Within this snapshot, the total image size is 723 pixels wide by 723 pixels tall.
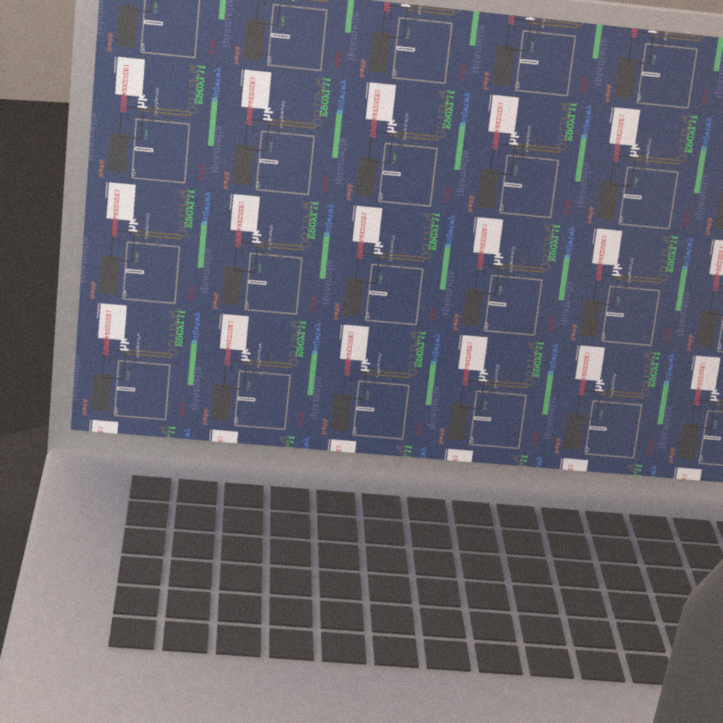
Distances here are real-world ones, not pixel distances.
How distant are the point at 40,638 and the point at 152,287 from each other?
0.161m

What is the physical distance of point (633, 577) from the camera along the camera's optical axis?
2.204ft

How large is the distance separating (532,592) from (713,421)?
0.126m

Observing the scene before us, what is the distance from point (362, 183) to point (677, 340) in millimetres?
150

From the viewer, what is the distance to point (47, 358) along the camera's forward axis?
98.65 inches

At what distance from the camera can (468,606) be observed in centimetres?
64.2

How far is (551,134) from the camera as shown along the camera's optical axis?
0.685 m

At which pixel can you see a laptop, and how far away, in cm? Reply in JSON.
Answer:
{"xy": [378, 364], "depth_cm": 70.5}

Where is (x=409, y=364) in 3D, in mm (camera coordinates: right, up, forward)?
(20, -1, 706)

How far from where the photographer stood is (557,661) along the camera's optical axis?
24.34 inches

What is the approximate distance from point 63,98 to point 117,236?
2.834 meters

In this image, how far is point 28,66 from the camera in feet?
11.103

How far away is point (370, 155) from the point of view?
2.237 ft

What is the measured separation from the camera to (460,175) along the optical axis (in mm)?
687

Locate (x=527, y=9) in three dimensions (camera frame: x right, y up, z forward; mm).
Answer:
(66, 140, 671)
